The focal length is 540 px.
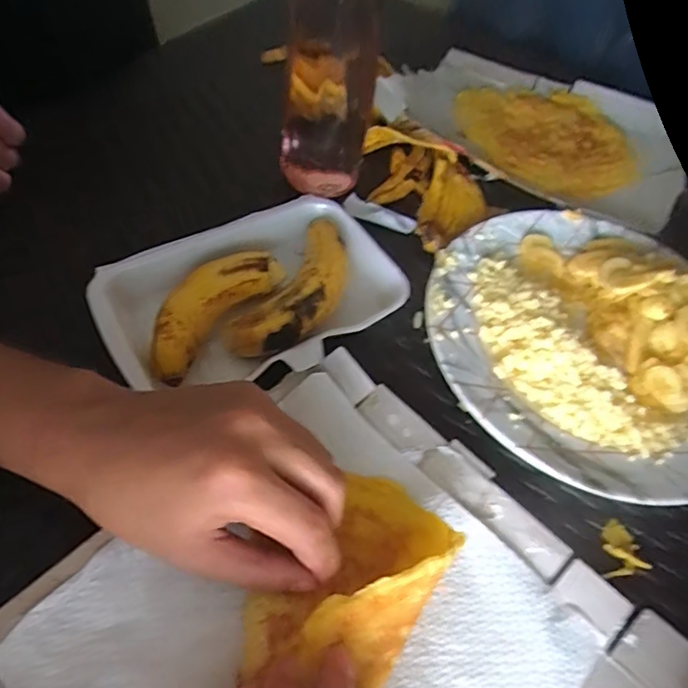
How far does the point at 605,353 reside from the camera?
13.88 inches

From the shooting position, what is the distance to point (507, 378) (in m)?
0.332

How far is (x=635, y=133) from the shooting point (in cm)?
50.3

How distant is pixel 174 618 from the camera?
24.9 centimetres

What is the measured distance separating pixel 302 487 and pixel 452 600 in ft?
0.352

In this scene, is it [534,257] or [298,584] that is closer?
[298,584]

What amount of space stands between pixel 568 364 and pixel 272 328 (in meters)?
0.176

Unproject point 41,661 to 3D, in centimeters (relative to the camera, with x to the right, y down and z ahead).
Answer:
(-12.7, 13.4, 22.9)

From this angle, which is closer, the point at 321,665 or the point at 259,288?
the point at 321,665

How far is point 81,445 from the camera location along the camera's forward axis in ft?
0.743

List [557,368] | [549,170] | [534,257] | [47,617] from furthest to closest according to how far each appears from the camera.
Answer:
1. [549,170]
2. [534,257]
3. [557,368]
4. [47,617]

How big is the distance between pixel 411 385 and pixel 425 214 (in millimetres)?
147

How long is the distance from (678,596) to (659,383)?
0.380 feet

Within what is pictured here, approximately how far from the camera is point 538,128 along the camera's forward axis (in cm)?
50.0

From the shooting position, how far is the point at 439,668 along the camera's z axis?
0.251 meters

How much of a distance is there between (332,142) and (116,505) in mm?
304

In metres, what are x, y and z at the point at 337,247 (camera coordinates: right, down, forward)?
(-0.004, -0.063, 0.353)

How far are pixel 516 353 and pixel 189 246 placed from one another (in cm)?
21.7

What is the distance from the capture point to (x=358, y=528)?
0.910ft

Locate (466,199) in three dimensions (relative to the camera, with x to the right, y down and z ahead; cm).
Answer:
(9.6, -11.4, 42.5)

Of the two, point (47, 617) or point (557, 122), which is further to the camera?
point (557, 122)

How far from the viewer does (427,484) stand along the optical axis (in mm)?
299

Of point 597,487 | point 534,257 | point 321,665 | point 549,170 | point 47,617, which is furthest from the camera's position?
point 549,170
